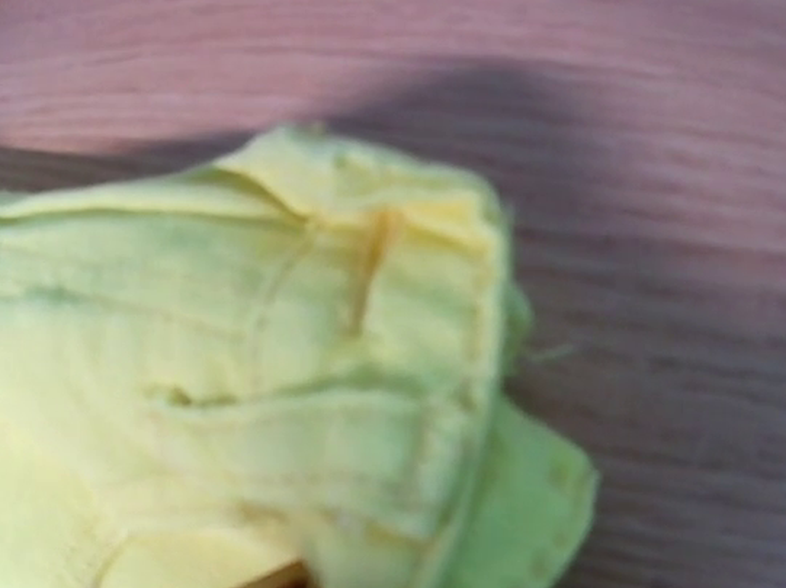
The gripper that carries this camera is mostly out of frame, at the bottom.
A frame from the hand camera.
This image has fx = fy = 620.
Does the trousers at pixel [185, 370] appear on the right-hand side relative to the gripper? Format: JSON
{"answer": false}
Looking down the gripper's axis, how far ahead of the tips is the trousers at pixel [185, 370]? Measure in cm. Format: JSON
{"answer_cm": 2.2}
